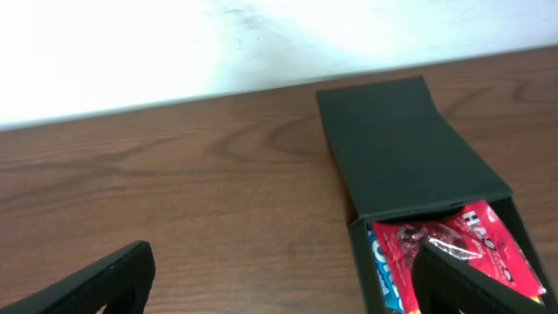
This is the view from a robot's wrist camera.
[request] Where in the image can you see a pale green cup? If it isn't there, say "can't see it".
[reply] can't see it
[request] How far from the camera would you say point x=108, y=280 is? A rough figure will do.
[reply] 72 mm
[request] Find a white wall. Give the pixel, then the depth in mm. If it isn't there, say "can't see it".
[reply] x=174, y=44, 433 mm
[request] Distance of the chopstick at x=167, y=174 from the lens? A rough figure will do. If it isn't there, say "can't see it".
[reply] can't see it
